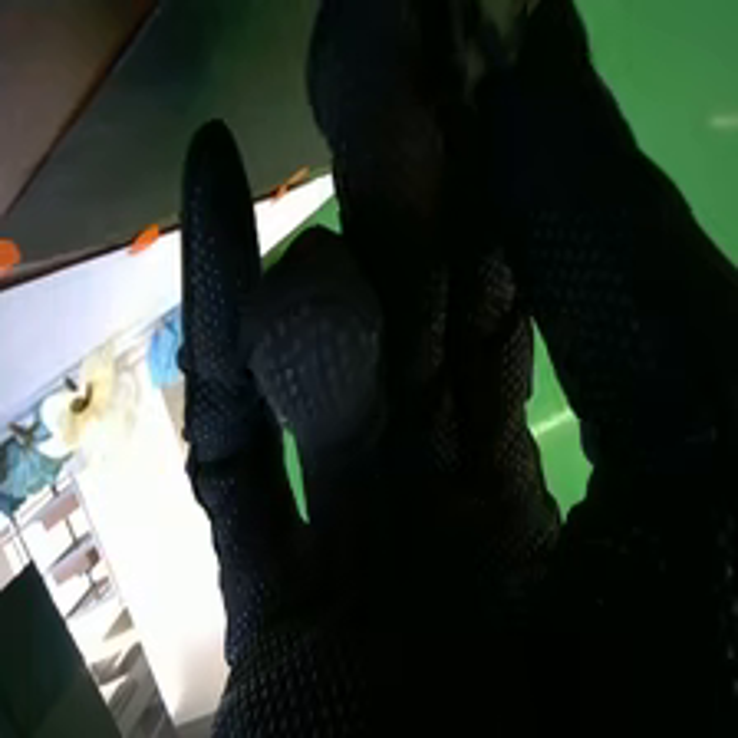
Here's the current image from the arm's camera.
The surface at x=199, y=690 lies at roughly 3.7 meters from the camera.
The distance between the lens and the surface at x=80, y=594 is 4.9 meters.
The estimated depth of the surface at x=130, y=479 from the camera is 3.4 meters.
As the crow flies, the surface at x=130, y=479 to the surface at x=713, y=215 is 4.0 meters.
The surface at x=713, y=215 is at a depth of 0.7 meters.
